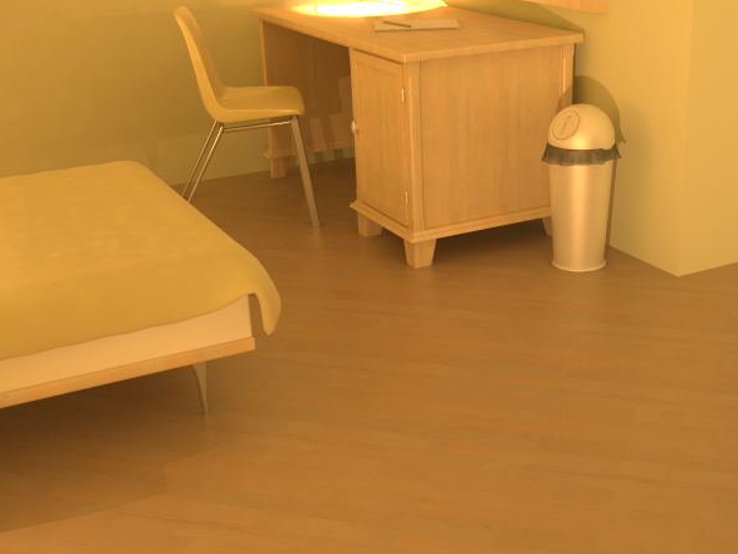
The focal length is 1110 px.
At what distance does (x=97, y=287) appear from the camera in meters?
2.51

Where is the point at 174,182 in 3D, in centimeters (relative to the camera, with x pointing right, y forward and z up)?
(-83, 483, 40)

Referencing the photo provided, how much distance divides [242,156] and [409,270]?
1487 mm

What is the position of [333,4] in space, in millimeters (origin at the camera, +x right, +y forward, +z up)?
(-145, 4677, 1139)

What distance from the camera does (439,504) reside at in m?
2.36

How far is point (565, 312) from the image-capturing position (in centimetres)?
331

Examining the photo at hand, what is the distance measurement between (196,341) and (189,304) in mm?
131

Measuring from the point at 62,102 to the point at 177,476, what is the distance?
2.44m

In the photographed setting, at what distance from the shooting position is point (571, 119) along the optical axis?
3493mm

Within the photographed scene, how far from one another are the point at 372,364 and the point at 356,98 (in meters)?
1.20

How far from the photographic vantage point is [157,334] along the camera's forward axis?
263cm

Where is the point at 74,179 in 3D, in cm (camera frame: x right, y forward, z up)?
(-86, 335, 29)

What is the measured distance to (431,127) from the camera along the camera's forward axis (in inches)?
142

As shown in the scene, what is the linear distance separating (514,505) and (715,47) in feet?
5.62

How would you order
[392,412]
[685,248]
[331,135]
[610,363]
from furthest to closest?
[331,135] > [685,248] > [610,363] > [392,412]

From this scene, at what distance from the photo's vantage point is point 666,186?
351 centimetres

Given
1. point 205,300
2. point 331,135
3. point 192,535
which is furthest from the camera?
point 331,135

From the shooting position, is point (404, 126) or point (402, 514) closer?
point (402, 514)

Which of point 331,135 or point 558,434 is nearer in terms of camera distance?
point 558,434

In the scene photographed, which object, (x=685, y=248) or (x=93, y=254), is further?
(x=685, y=248)

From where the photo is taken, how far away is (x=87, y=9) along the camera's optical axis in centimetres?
447

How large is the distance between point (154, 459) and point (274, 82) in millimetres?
2439

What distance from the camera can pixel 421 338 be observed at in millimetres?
3181
